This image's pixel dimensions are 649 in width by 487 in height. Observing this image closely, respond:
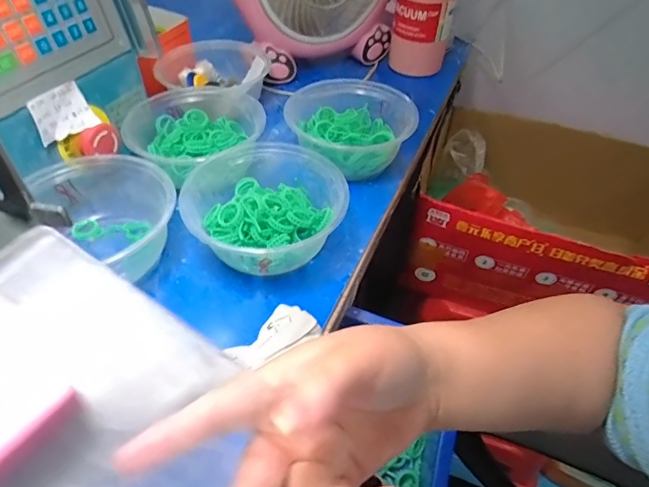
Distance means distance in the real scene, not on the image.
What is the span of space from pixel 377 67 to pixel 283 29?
0.162m

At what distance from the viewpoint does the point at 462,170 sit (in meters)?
0.727

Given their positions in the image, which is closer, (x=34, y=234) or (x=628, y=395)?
(x=34, y=234)

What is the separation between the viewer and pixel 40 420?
14.7 cm

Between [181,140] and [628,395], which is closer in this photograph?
[628,395]

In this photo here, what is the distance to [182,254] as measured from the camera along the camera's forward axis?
0.396m

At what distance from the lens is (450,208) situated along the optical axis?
581 mm

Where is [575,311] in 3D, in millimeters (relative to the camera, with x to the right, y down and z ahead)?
(183, 49, 323)

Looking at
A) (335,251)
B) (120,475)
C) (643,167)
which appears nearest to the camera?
(120,475)

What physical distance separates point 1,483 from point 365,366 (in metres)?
0.134

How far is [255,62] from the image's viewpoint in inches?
22.60

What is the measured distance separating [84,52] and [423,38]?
0.422m

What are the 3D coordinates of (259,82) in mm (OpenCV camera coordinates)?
(-80, -197, 542)

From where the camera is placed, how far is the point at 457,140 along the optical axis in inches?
29.55

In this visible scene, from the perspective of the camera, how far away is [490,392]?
255mm

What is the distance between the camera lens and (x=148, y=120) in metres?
0.465

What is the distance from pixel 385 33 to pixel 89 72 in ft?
1.344

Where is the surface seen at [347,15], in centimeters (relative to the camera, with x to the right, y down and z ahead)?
(3.4, -32.9, 63.9)

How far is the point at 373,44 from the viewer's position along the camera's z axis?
2.097ft

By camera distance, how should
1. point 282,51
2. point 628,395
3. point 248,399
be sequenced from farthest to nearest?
point 282,51 > point 628,395 > point 248,399

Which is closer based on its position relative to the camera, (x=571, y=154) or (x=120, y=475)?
(x=120, y=475)

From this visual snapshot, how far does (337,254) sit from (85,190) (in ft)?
0.776

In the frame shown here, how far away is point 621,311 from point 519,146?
2.001ft
